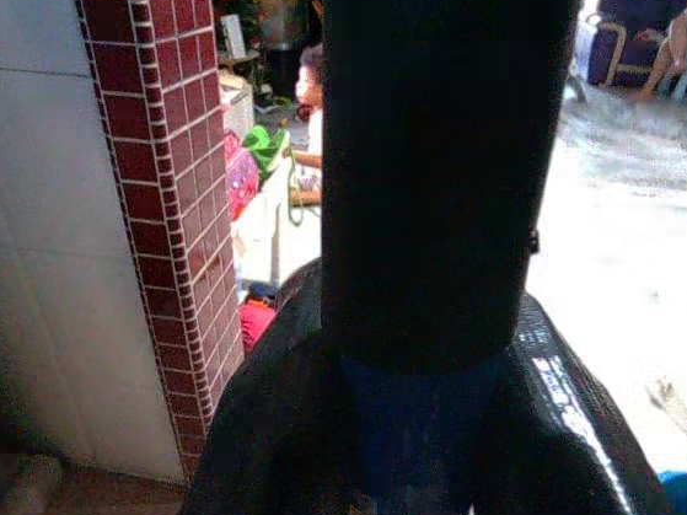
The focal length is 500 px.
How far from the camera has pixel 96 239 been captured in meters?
0.630

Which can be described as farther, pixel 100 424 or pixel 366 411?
pixel 100 424

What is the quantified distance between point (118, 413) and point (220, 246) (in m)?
0.338

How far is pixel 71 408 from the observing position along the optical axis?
0.836m

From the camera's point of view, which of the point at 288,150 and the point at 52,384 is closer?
the point at 52,384

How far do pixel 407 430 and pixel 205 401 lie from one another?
0.749 m

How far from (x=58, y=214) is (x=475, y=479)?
0.674m

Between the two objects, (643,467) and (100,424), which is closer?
(643,467)

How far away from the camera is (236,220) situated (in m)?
0.932

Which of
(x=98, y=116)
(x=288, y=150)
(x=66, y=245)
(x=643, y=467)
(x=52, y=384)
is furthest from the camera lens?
(x=288, y=150)

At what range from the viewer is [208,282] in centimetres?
70.4

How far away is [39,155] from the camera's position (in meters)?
0.583

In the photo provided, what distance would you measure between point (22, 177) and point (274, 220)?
580mm

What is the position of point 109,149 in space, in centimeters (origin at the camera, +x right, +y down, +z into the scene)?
(-25.8, -12.0, 55.5)

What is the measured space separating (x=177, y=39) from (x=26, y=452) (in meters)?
0.789

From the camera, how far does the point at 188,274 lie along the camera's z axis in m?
0.636

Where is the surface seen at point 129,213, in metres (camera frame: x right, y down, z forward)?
(-0.253, -0.053, 0.594)

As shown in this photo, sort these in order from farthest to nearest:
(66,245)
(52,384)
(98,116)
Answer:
(52,384) → (66,245) → (98,116)

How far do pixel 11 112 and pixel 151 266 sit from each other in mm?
227

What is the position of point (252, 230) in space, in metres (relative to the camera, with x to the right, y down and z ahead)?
(-0.182, -0.055, 1.002)

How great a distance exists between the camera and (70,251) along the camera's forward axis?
65.2 cm

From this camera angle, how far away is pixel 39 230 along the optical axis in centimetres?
64.5

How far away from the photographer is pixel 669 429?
3.380 feet
